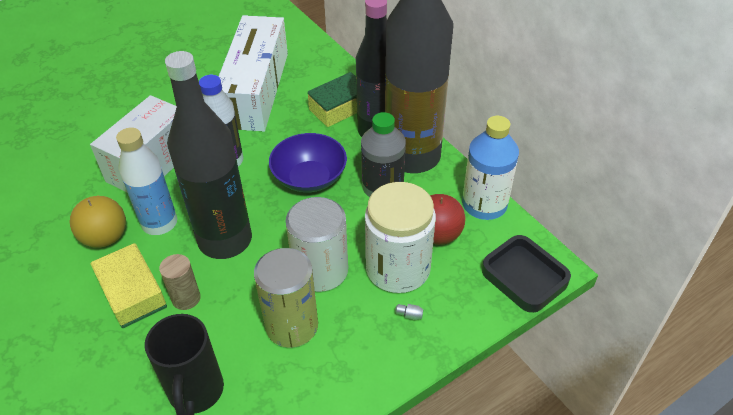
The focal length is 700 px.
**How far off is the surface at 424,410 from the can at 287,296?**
106 centimeters

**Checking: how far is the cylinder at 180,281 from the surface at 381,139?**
32 centimeters

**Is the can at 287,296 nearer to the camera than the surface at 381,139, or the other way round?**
The can at 287,296

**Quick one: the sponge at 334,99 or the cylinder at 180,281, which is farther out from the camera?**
The sponge

